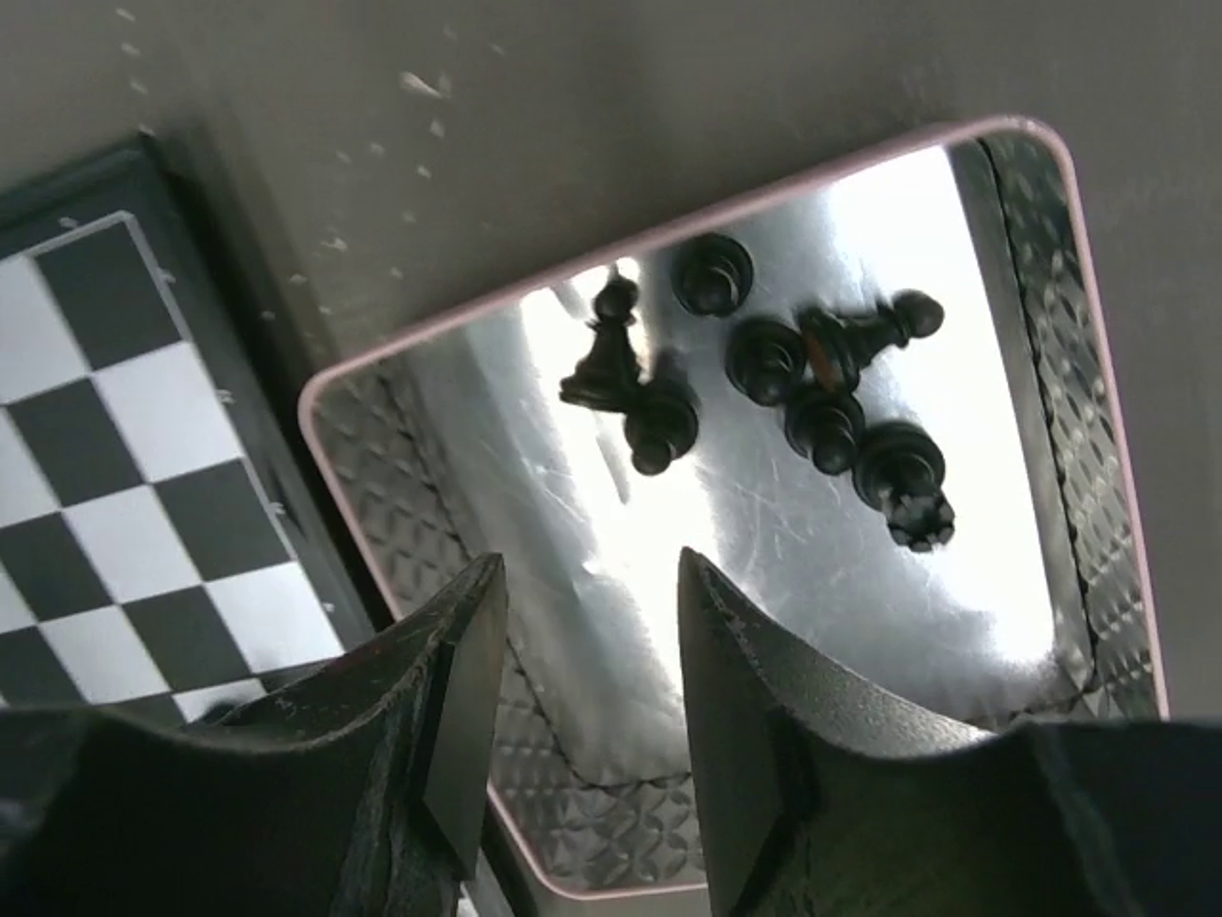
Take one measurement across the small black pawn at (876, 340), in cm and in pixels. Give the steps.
Physical span ≈ 3.2 cm
Edge pixels: (808, 355), (939, 328)
Apparent span = √((939 − 808)² + (355 − 328)²) = 134 px
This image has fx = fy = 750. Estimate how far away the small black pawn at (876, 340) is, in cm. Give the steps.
Distance from the camera = focal length × physical span / apparent span = 750 × 3.2 / 134 = 17.9 cm
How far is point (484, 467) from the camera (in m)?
0.227
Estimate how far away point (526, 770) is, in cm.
23.7
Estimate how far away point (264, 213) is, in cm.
21.2
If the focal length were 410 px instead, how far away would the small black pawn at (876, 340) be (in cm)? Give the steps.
Distance from the camera = focal length × physical span / apparent span = 410 × 3.2 / 134 = 9.8 cm
